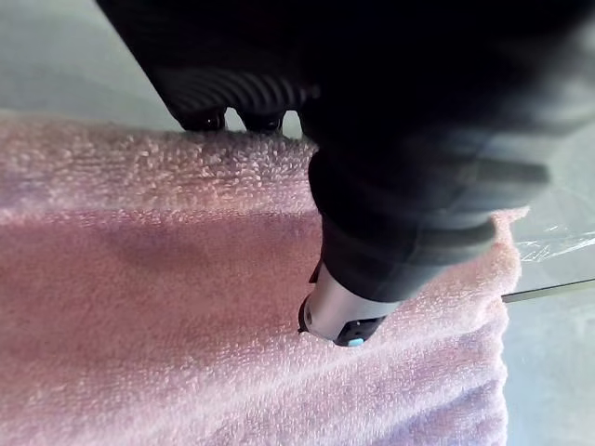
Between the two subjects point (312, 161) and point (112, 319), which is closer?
point (312, 161)

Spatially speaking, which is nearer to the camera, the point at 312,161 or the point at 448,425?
the point at 312,161

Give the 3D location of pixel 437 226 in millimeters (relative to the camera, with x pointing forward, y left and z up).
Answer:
(62, -29, 2)

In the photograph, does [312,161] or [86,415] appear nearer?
[312,161]

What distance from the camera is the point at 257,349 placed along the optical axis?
126mm

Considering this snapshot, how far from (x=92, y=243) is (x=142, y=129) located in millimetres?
57

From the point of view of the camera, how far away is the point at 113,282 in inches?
4.94

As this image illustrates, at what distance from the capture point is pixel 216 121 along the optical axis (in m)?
0.10

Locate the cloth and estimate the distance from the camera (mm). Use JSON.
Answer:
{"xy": [168, 280], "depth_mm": 129}

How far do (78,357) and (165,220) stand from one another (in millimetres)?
64

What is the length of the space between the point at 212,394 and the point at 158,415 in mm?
22

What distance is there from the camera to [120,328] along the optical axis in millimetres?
121

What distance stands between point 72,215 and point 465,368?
8.62 inches

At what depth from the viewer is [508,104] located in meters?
0.04

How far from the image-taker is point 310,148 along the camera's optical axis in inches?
4.50

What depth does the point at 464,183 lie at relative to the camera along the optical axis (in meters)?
0.05

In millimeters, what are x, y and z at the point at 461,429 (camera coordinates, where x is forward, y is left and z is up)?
(165, -91, -115)

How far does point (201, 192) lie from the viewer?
0.412ft
